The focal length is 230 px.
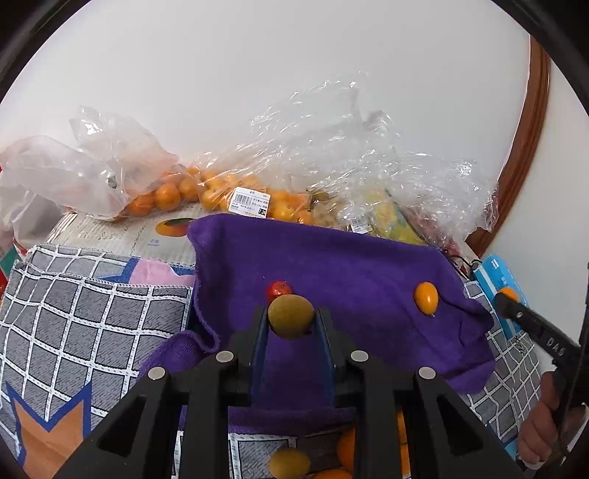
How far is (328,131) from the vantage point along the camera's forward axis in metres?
0.291

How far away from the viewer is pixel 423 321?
0.236 meters

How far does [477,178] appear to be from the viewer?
0.776 feet

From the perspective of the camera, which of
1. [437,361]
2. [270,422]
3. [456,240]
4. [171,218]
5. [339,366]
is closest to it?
[339,366]

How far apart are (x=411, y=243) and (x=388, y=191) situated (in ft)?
0.293

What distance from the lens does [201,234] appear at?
214 mm

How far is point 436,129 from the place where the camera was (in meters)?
0.329

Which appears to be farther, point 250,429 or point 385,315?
point 385,315

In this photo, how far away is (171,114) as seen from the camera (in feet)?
0.899

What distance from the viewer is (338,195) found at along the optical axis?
32.0cm

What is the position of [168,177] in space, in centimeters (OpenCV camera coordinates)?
(-17.9, -11.4, 28.4)

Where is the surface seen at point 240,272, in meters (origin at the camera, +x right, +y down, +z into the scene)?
(-0.052, 0.018, 0.231)

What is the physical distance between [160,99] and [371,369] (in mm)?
415

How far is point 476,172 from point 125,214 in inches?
19.58

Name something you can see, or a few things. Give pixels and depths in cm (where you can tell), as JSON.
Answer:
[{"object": "purple towel", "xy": [349, 265], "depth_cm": 28.0}, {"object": "small orange kumquat", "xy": [426, 297], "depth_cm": 24.0}, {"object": "small red fruit", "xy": [278, 288], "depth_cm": 20.6}, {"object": "brown-green kiwi", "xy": [291, 316], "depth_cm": 10.8}, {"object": "grey checked cloth", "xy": [74, 313]}]

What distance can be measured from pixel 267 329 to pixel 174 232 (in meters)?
0.211

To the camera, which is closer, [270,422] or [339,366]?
[339,366]

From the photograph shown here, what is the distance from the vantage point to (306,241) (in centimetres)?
26.7
